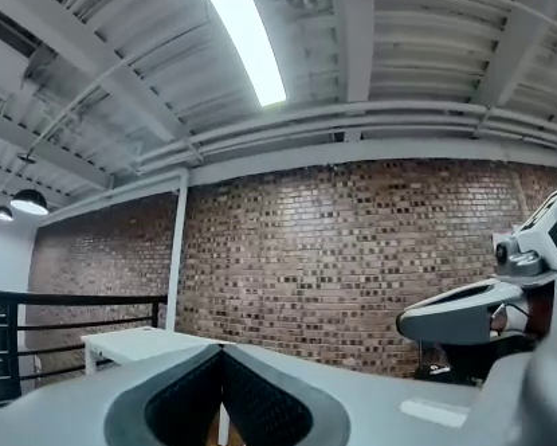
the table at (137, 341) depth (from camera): 0.87 m
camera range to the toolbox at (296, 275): Not in view
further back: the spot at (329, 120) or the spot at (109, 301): The spot at (329, 120)
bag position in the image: Bag not visible
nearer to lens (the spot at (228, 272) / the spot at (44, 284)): The spot at (228, 272)
